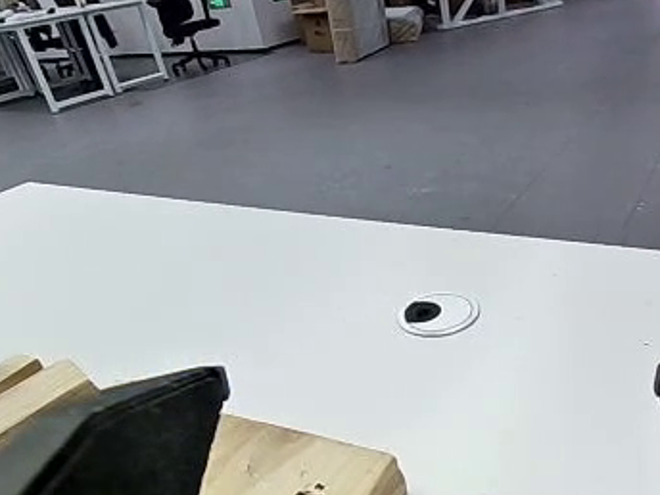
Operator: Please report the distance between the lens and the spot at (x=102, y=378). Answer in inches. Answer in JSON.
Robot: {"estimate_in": 16.5}
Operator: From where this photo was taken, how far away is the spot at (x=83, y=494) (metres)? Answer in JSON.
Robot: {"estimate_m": 0.065}
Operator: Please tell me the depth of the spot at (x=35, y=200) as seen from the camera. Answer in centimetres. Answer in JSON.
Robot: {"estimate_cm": 84.3}
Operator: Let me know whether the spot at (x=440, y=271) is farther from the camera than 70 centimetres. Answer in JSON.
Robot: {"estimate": false}
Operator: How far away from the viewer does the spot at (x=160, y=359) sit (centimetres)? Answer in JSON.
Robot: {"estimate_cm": 42.8}
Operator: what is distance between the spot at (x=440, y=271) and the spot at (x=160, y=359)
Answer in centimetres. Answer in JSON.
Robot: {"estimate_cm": 21.6}
